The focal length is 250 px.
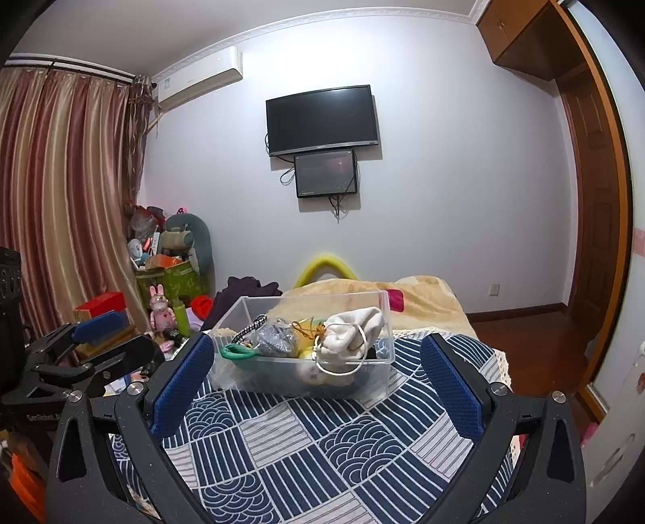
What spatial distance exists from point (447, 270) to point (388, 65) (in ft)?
5.025

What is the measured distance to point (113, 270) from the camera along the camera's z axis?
142.7 centimetres

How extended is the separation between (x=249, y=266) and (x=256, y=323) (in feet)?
5.328

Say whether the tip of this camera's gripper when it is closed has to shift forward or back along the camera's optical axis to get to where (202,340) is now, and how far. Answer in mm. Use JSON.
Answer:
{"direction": "back", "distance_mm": 31}

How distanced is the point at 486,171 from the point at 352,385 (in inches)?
69.09

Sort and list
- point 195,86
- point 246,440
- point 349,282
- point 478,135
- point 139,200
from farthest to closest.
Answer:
point 139,200, point 195,86, point 478,135, point 349,282, point 246,440

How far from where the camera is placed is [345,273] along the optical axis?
1.712 m

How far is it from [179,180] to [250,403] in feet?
6.795

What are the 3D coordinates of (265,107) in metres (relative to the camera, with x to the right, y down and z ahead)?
(-0.366, -1.172, 1.529)

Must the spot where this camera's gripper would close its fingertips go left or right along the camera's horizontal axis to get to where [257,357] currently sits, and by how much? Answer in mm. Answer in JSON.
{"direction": "left", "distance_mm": 69}

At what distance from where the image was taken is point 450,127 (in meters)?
1.313

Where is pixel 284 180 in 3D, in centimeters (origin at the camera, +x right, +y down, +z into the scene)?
(-21.9, -60.8, 165.5)

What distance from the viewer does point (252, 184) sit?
1.706 metres

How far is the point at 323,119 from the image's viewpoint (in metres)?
1.425

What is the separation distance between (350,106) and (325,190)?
60.2cm

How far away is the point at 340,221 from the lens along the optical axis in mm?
1652

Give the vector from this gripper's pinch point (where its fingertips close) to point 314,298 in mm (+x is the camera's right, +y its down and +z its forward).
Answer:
(-3, 15, 285)

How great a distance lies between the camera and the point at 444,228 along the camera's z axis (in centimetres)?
151.4

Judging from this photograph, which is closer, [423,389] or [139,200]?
[423,389]

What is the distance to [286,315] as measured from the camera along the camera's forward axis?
0.430 metres

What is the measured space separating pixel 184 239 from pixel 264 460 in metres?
1.810

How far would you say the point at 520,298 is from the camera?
149.8 centimetres

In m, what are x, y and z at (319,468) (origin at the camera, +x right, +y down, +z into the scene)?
(0.004, 0.210, 0.199)

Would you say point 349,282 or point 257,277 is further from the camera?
point 257,277

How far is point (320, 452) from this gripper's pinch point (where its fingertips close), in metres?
0.187

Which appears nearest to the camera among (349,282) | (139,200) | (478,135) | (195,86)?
(349,282)
